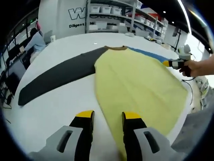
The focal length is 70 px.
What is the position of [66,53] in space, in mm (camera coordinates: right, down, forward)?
(-214, -135, 298)

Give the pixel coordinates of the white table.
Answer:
(50,110)

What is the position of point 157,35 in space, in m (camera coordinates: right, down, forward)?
(2.879, -2.603, 2.815)

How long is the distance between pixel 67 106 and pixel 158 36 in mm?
4796

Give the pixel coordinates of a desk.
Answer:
[17, 69]

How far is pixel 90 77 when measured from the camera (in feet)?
0.615

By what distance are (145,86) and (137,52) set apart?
0.774 ft

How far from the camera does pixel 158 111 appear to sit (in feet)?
0.411

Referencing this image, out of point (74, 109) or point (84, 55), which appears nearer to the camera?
point (74, 109)

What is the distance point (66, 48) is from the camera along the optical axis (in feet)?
1.175

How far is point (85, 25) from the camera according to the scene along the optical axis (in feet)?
6.039

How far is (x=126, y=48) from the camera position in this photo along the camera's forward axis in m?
0.362

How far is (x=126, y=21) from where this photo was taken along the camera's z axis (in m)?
2.168

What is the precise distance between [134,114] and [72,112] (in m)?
0.112

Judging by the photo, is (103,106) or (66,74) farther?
(66,74)

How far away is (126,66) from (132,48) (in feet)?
0.764

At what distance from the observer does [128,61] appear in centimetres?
26.4

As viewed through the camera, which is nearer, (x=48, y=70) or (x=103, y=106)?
(x=103, y=106)

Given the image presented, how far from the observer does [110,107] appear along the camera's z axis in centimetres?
13.2
